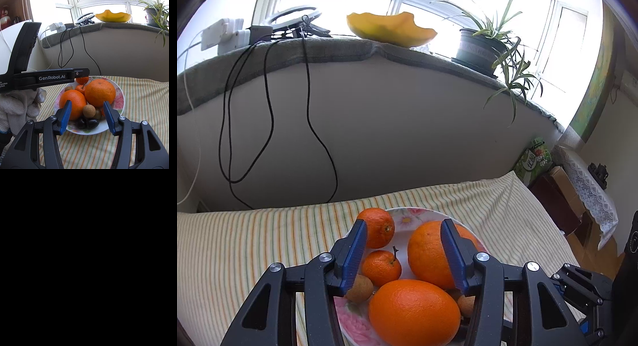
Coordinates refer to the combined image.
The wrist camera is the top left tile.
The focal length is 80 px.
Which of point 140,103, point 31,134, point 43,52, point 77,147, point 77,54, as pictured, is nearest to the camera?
point 31,134

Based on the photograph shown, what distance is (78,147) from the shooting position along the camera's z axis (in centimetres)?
13.2

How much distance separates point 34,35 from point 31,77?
0.187ft

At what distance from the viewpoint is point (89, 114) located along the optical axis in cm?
14.1

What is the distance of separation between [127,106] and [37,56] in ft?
2.022

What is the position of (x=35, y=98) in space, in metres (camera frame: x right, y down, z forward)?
(-0.080, 0.023, 0.111)

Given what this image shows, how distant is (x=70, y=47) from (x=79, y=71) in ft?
1.092

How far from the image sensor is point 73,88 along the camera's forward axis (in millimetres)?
248

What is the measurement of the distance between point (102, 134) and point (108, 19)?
424mm

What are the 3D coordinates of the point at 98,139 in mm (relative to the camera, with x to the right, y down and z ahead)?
(30, 119, 140)

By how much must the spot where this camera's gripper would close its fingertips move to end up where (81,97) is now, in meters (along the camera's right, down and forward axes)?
(-0.012, -0.006, 0.038)

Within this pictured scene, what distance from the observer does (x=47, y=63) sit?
585 millimetres

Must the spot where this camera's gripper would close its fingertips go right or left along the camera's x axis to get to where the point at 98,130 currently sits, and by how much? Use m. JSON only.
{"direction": "right", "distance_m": 0.021}

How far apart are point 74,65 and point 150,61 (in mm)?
445

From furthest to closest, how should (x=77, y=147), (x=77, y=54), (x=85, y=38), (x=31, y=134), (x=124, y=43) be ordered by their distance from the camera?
(x=77, y=54) > (x=85, y=38) > (x=124, y=43) > (x=77, y=147) > (x=31, y=134)

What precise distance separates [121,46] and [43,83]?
1.191 feet

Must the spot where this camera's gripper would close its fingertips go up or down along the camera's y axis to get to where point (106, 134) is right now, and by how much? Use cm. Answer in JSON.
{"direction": "down", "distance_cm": 7.5}

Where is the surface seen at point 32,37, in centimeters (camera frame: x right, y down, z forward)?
(-6.9, -6.1, 7.5)

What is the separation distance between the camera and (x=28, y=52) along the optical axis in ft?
0.259

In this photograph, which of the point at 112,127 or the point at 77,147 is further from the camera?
the point at 77,147

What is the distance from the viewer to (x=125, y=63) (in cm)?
36.3

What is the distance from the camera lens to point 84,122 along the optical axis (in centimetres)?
14.1

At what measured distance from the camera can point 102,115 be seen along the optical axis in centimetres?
16.0

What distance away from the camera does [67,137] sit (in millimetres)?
155

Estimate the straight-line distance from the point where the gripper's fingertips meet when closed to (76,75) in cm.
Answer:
5.3

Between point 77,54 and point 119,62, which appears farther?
point 77,54

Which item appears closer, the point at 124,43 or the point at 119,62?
the point at 124,43
